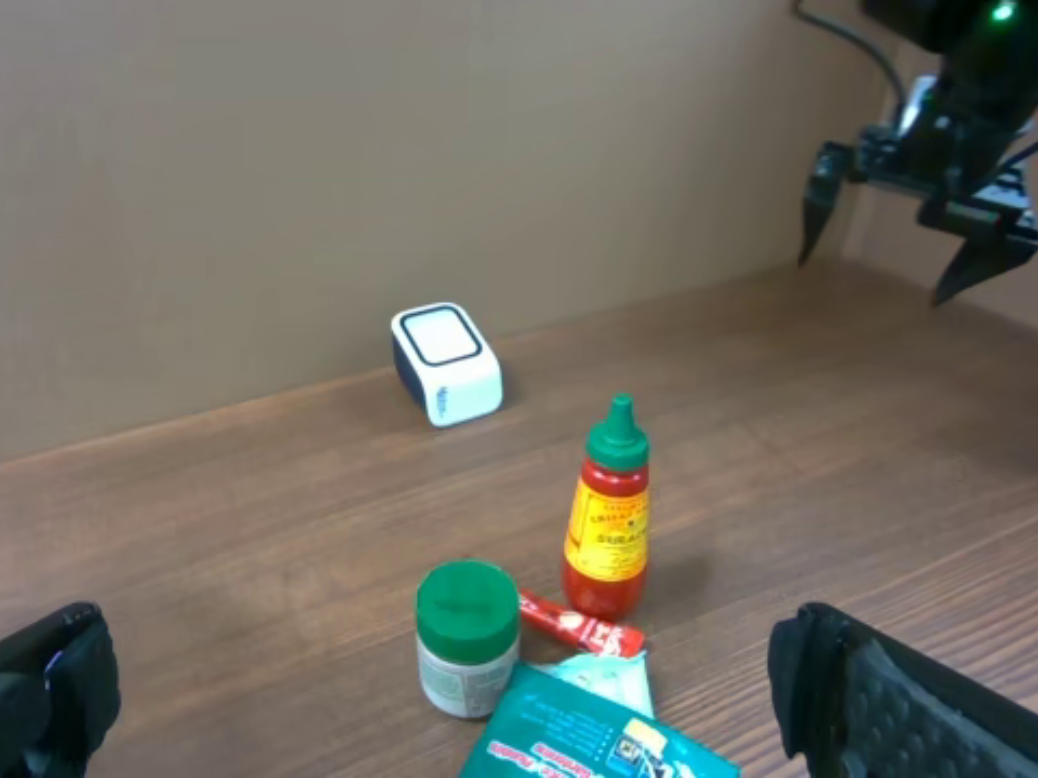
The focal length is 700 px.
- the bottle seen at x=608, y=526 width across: 5 cm
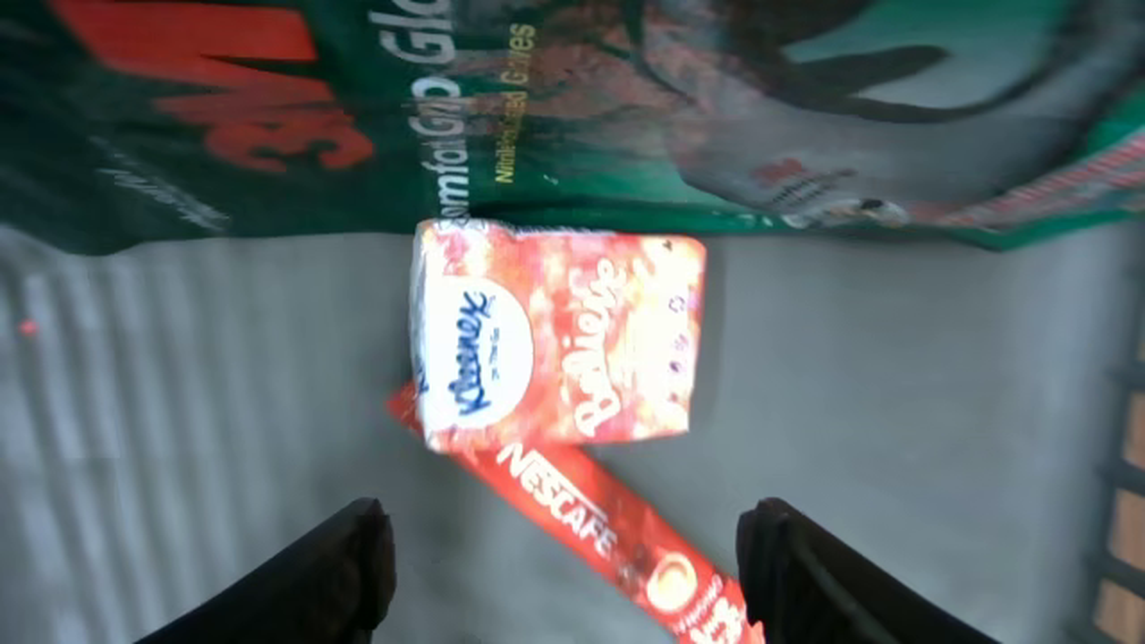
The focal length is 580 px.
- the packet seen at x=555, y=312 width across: 7 cm
